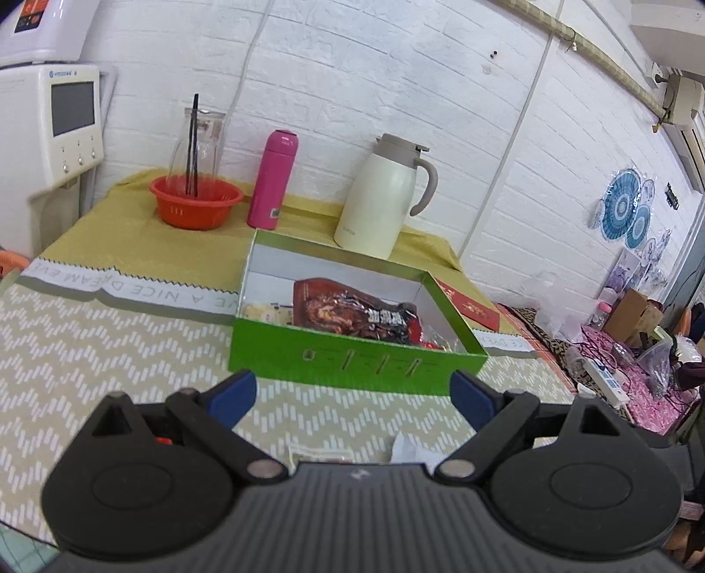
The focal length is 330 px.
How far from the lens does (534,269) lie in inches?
39.32

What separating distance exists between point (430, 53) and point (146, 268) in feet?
2.284

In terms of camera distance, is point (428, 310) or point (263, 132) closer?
point (428, 310)

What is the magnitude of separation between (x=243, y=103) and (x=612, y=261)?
1460mm

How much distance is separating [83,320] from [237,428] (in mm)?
206

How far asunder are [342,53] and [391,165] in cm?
27.0

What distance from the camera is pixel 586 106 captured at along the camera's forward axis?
2.347ft

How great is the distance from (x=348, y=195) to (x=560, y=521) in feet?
2.227

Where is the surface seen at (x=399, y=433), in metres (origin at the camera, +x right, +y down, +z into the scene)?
(0.036, 0.137, 0.300)

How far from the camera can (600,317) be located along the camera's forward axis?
1.234 metres

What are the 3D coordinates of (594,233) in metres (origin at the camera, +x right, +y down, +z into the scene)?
(0.866, -0.223, 0.996)

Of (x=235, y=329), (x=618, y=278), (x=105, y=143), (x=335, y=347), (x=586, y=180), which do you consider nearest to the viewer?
(x=235, y=329)

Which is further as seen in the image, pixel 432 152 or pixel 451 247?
pixel 451 247

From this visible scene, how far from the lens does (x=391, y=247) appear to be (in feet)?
2.287

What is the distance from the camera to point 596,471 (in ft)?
0.157

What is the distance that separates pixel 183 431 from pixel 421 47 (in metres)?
0.777

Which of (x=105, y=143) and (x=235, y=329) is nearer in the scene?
(x=235, y=329)

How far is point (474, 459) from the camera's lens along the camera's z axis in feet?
0.206

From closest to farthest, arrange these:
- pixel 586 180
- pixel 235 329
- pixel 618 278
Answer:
pixel 235 329
pixel 586 180
pixel 618 278

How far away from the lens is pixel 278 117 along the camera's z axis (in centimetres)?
58.8

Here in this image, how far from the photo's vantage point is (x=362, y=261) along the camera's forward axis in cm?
48.6

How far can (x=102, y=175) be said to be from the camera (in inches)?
20.46

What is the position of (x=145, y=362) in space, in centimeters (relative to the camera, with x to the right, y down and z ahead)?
(-20.4, 6.4, 25.4)
